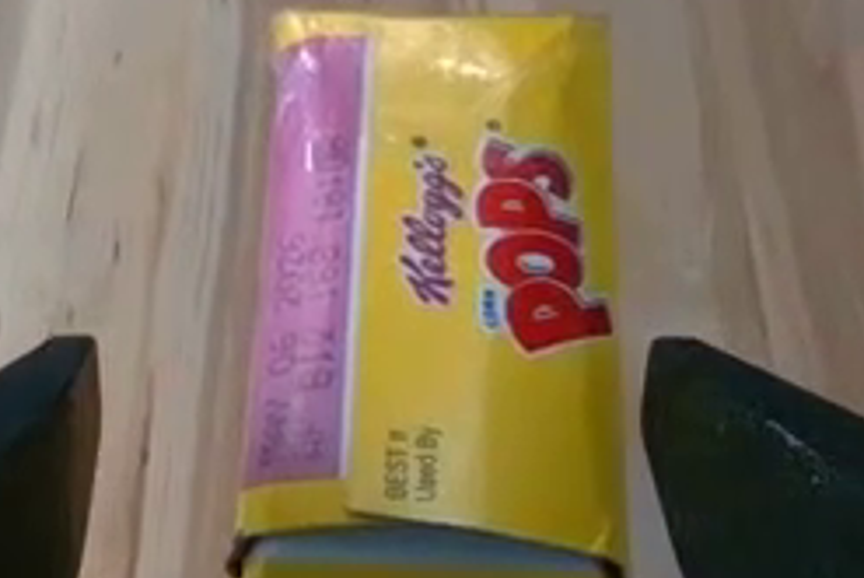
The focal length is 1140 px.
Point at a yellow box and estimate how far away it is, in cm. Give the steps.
Position in the image: (428, 555)
Opposite edges: (253, 367), (617, 367)
Apparent size = 617 − 253 = 364 px
Real size ≈ 3.7 cm
Distance from the camera = focal length × real size / apparent size = 1140 × 3.7 / 364 = 11.6 cm
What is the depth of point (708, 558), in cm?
9.4
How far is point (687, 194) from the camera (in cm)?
26.3
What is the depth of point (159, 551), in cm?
23.2
